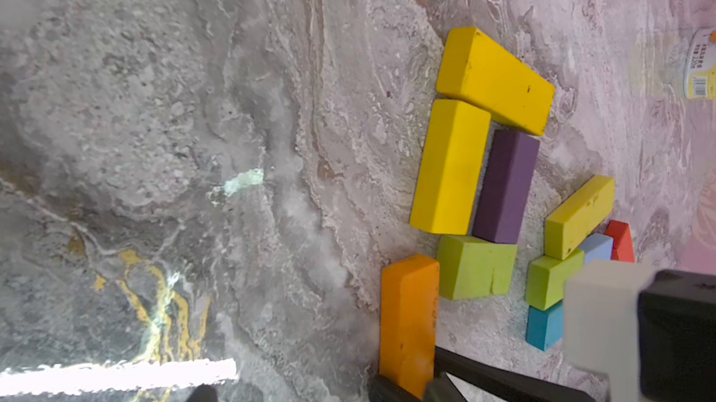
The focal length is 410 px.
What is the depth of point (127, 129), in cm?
11.9
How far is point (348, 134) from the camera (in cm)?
17.1
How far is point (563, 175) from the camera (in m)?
0.310
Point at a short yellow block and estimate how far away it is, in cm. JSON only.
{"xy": [586, 208], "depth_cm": 31.0}
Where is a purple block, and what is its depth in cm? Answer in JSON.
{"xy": [509, 170], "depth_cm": 23.1}
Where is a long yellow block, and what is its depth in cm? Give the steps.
Position in the image: (485, 77)
Edge pixels: (483, 109), (510, 53)
Size in the image = sqrt((510 - 483)^2 + (109 - 53)^2) = 62 px
Physical size ≈ 3.2 cm
Depth = focal length * physical size / size in the image = 410 * 3.2 / 62 = 21.2 cm
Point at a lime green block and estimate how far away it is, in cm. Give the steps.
Position in the image: (477, 263)
Edge pixels: (475, 297), (477, 238)
Size in the image = sqrt((477 - 475)^2 + (297 - 238)^2) = 59 px
Physical size ≈ 3.3 cm
Depth = focal length * physical size / size in the image = 410 * 3.3 / 59 = 22.9 cm
